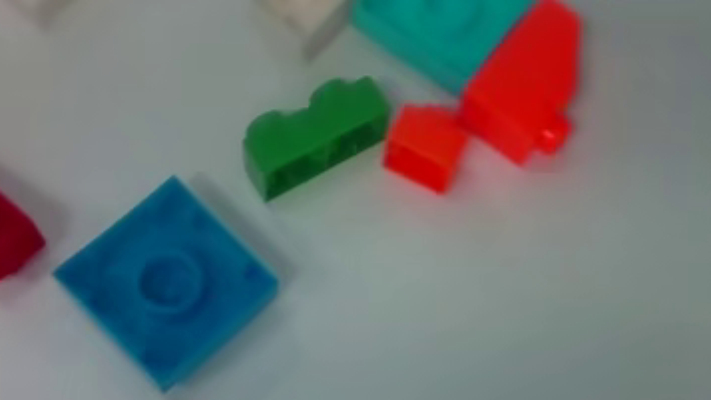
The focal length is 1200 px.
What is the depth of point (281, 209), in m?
0.261
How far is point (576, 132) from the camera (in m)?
0.276
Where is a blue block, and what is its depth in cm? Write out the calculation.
Position in the image: (168, 281)
Edge pixels: (115, 225), (225, 340)
Size in pixels = sqrt((225 - 115)^2 + (340 - 225)^2) = 159 px
Real size ≈ 3.3 cm
Distance = focal length * real size / size in pixels = 1200 * 3.3 / 159 = 24.9 cm
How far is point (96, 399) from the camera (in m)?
0.242
